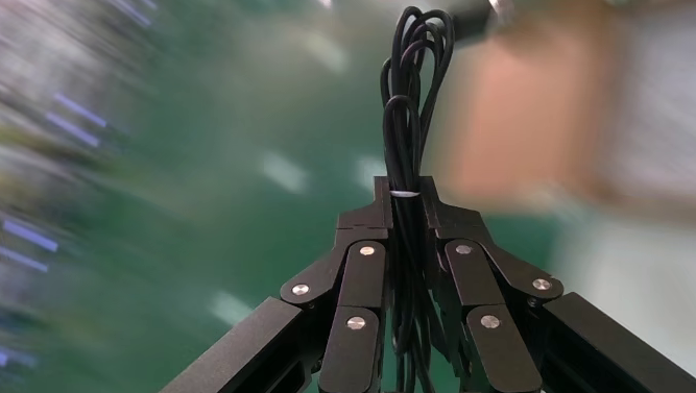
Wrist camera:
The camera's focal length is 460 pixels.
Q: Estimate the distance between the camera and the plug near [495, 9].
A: ~0.568 m
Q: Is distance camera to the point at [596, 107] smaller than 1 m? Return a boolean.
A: true
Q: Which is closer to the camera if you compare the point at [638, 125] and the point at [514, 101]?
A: the point at [638, 125]
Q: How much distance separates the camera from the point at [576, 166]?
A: ~0.480 m
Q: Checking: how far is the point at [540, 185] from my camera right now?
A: ~0.470 m
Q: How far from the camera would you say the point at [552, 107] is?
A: ~0.483 m
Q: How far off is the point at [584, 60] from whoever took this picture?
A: ~0.485 m
